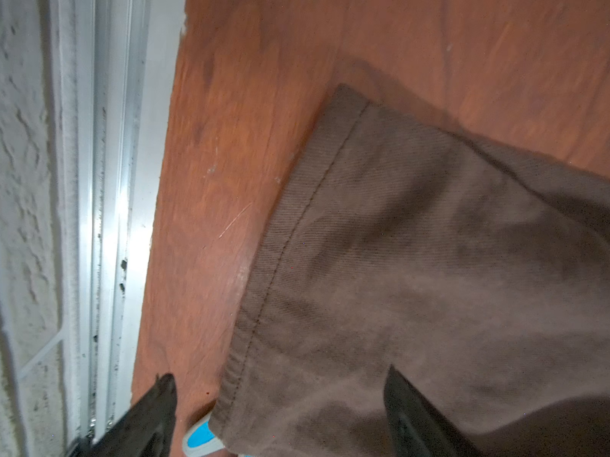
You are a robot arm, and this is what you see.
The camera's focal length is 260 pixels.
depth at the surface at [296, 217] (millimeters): 138
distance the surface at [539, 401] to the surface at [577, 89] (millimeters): 169
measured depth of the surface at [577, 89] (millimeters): 116
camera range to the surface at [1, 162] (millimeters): 129
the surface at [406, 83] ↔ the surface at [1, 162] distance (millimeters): 214
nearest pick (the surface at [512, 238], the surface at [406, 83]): surface at [406, 83]
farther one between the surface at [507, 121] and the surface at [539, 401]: surface at [539, 401]
